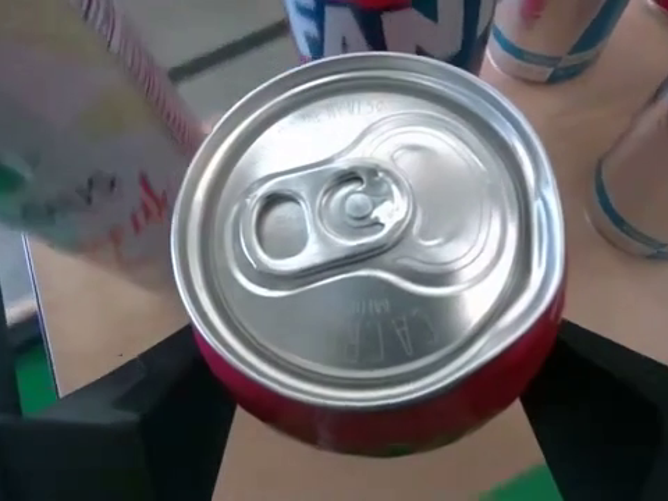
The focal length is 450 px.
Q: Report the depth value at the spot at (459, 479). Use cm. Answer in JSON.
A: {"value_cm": 16.0}
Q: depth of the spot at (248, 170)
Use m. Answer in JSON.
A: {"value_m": 0.073}
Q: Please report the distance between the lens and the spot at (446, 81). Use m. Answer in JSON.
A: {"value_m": 0.075}
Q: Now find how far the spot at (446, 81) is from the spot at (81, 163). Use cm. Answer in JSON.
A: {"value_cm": 7.4}
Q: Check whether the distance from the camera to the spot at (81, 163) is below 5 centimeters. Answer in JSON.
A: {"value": false}
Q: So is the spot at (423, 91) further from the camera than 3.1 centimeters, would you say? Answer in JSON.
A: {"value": true}
